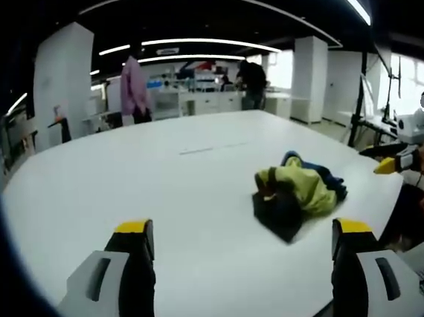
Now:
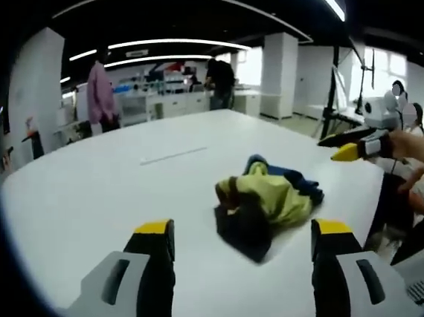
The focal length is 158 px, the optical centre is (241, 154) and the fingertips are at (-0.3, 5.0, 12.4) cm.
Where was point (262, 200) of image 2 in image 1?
[297, 188]
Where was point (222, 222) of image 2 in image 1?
[258, 207]
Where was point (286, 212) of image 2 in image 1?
[315, 201]
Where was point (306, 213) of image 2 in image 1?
[331, 205]
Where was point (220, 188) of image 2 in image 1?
[259, 177]
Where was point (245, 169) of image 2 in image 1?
[282, 162]
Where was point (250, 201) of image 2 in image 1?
[285, 189]
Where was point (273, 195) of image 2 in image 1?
[306, 184]
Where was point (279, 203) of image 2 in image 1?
[310, 192]
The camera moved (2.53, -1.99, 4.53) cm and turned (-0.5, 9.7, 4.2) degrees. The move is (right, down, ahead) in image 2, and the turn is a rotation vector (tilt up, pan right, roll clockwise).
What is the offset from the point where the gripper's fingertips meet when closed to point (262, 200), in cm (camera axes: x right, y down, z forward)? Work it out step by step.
In image 1: (297, 188)
Lens distortion: small
Without the rotation = (297, 188) rotated by (0.5, -9.7, -4.2) degrees = (270, 182)
Shift in y = 182 - 200 = -18 px
Pixels from centre = 182 - 154 = 28 px
Depth = (focal length * move down - pixels from centre * move ahead) / shift = (158 * (-1.99) - 28 * 4.53) / (-18) = (-314.42 - 126.84) / (-18) = -441.26 / (-18) = 24.5 cm
Right of the camera ~ 3.4 cm
Down from the camera ~ 7.4 cm
Offset = (right, down, depth) - fingertips = (3.4, 7.4, 24.5) - (-0.3, 5.0, 12.4) = (3.7, 2.4, 12.1) cm
Would the fingertips close on that exact spot? no
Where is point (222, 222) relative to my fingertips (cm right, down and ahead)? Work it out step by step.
In image 1: (258, 207)
Lens distortion: too large to triangulate
Estimated depth ~ 27.0 cm
Right of the camera ~ -3.6 cm
Down from the camera ~ 12.5 cm
Offset = (right, down, depth) - fingertips = (-3.6, 12.5, 27.0) - (-0.3, 5.0, 12.4) = (-3.3, 7.5, 14.6) cm
Would the fingertips close on that exact spot? no
